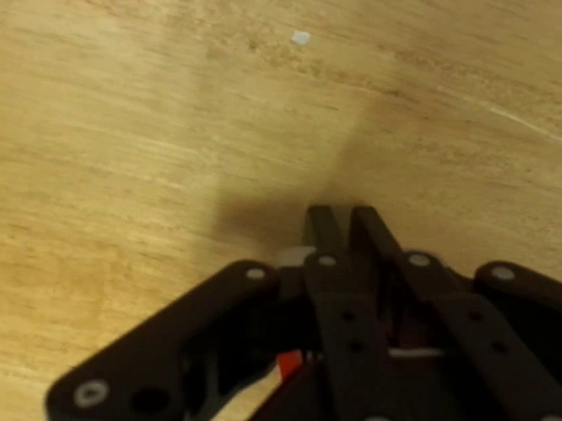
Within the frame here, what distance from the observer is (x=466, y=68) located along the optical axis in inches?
5.92

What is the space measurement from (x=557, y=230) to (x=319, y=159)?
0.276 feet

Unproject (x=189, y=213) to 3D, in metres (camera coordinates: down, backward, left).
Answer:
(0.001, -0.172, 0.032)

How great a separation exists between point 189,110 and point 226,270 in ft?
0.20

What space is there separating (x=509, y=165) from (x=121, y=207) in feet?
0.43

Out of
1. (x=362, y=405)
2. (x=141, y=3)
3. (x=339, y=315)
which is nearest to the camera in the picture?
(x=362, y=405)

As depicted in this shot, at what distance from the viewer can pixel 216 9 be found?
14.4 centimetres

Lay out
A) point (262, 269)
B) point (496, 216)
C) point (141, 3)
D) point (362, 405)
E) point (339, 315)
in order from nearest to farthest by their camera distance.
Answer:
point (362, 405)
point (339, 315)
point (262, 269)
point (141, 3)
point (496, 216)

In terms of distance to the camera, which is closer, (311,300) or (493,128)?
(311,300)

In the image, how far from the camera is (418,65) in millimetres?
150

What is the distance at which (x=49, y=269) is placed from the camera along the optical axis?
18.3 cm

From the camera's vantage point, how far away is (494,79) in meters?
0.15

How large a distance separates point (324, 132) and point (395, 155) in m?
0.03

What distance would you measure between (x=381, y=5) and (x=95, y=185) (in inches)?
4.28

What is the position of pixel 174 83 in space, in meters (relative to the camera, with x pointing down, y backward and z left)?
(-0.040, -0.154, 0.033)

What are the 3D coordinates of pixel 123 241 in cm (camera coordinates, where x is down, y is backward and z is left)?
(1.1, -17.7, 5.7)

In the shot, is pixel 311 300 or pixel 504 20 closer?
pixel 311 300

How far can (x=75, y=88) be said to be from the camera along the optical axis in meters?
0.15

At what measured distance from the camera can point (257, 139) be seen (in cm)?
16.0

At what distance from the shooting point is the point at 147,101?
0.16 metres

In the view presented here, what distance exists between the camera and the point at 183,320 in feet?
0.33

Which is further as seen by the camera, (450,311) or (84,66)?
(84,66)

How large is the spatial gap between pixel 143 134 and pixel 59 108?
0.03 m
